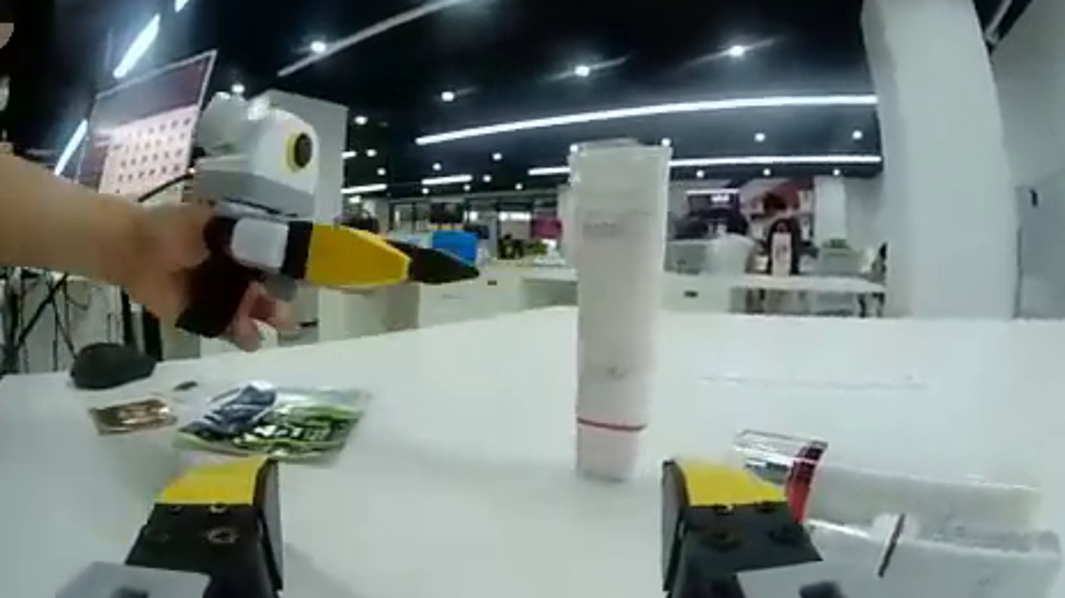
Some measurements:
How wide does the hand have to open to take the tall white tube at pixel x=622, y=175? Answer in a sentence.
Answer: I'd say 1.8 inches.
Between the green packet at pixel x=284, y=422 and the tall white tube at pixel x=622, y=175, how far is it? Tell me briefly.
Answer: approx 11.1 inches
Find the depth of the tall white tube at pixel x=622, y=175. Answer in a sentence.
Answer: The depth is 10.0 inches.
